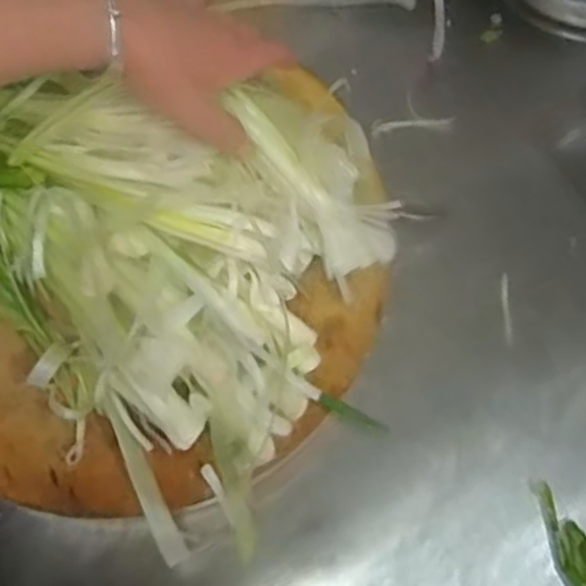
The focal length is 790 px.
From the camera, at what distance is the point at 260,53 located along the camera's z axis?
0.475m

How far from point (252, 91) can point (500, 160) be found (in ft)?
0.792

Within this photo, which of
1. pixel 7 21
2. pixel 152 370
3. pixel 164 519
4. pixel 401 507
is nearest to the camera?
pixel 7 21

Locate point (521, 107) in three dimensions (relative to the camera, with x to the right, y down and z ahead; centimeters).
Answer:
(18.8, -15.3, 64.7)

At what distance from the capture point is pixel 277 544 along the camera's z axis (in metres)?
0.547

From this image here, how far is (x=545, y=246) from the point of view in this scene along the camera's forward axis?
0.608 meters

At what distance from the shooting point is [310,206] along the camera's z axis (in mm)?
467

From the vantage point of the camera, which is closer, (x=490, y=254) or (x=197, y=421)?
(x=197, y=421)

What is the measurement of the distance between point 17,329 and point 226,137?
191 millimetres

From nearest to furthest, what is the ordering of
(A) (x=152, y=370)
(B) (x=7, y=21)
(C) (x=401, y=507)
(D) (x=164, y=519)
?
1. (B) (x=7, y=21)
2. (A) (x=152, y=370)
3. (D) (x=164, y=519)
4. (C) (x=401, y=507)

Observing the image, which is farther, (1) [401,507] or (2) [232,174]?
(1) [401,507]

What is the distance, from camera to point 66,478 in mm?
491

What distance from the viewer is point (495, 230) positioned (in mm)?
604

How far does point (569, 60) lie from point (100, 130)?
41.0 centimetres

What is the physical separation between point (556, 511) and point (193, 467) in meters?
0.248

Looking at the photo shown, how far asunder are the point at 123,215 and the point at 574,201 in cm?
36.0

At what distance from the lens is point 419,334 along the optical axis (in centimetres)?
58.8

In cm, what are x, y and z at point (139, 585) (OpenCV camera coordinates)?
(-10.2, 19.0, 53.7)

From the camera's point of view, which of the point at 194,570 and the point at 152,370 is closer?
the point at 152,370

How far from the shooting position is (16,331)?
0.508 m

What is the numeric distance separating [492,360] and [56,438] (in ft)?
1.005

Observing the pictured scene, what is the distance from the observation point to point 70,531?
544 mm

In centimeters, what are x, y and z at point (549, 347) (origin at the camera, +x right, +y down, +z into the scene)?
(18.4, 3.8, 58.7)
